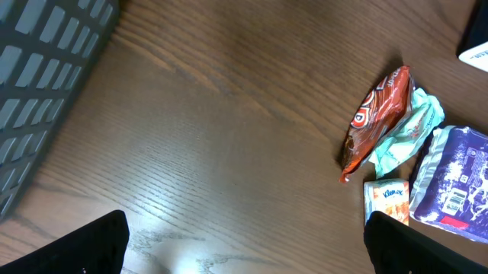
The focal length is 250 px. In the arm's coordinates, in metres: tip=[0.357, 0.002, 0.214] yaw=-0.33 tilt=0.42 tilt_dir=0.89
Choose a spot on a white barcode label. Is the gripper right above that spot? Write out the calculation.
White barcode label: pixel (456, 198)
Going straight down, the gripper lands at: (218, 152)
Gap right in the picture ~ 0.289 m
Gap up in the picture ~ -0.052 m
Picture right, in the arm's axes = (cos(yaw), sin(yaw)) = (cos(-0.33), sin(-0.33)) = (0.946, -0.324)
Picture up, in the arm's axes = (-sin(yaw), cos(yaw)) = (0.324, 0.946)
Move = gap right * picture right + gap up * picture up = 0.289 * (0.946, -0.324) + (-0.052) * (0.324, 0.946) = (0.257, -0.143) m
Goal = tip + move = (0.357, 0.002) + (0.257, -0.143) = (0.614, -0.141) m
Length of the move = sqrt(0.257**2 + (-0.143)**2) = 0.294 m
Lined up (within 0.02 m)? 0.294 >= 0.02, so no
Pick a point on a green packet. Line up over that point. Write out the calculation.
Green packet: pixel (399, 145)
Going straight down, the gripper lands at: (218, 152)
Gap right in the picture ~ 0.219 m
Gap up in the picture ~ 0.013 m
Picture right, in the arm's axes = (cos(yaw), sin(yaw)) = (cos(-0.33), sin(-0.33)) = (0.946, -0.324)
Picture up, in the arm's axes = (-sin(yaw), cos(yaw)) = (0.324, 0.946)
Move = gap right * picture right + gap up * picture up = 0.219 * (0.946, -0.324) + 0.013 * (0.324, 0.946) = (0.211, -0.059) m
Goal = tip + move = (0.357, 0.002) + (0.211, -0.059) = (0.568, -0.057) m
Length of the move = sqrt(0.211**2 + (-0.059)**2) = 0.219 m
Already lined up (within 0.02 m)? 0.219 >= 0.02, so no
